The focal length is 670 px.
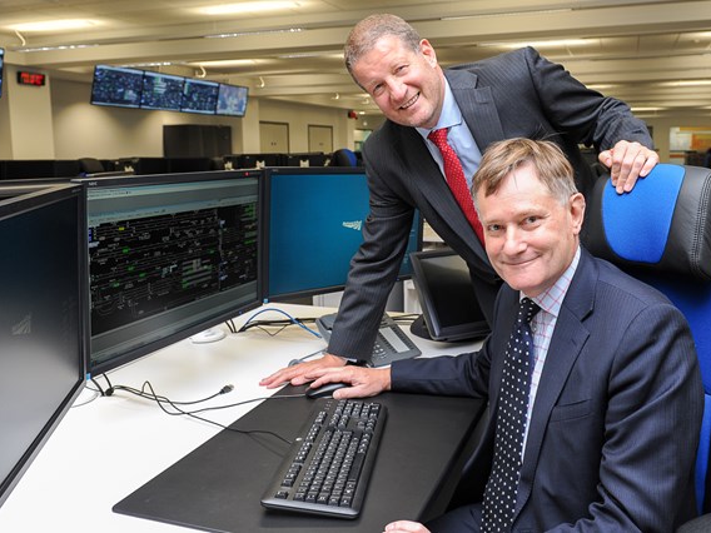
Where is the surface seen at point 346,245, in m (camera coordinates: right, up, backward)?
(-0.03, 0.06, -2.03)

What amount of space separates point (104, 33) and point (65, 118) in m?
3.45

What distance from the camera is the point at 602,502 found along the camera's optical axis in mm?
1008

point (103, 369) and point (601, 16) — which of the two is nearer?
point (103, 369)

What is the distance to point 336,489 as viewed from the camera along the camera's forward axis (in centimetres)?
103

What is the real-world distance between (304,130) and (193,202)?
16.0m

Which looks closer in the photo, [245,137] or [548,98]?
[548,98]

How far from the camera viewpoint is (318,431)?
122cm

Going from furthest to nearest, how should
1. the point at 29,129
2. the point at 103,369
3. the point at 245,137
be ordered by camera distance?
1. the point at 245,137
2. the point at 29,129
3. the point at 103,369

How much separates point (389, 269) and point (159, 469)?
2.59 feet

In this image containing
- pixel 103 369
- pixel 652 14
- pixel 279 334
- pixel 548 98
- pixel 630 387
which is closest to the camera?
pixel 630 387

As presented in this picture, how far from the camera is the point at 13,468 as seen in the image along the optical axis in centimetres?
79

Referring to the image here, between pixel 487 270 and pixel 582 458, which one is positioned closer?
pixel 582 458

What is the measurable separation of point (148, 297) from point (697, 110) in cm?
2325

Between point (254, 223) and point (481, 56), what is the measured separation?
914cm

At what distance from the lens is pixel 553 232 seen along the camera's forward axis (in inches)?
40.8

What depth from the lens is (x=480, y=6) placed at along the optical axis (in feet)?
21.6

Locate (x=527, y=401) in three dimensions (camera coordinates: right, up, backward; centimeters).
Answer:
(29, -22, -112)

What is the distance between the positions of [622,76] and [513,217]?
11.9 metres

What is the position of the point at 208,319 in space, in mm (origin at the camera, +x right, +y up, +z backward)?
(-350, -127, -1607)

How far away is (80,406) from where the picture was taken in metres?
1.45

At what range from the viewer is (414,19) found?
22.4 ft

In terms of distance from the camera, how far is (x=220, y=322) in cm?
165
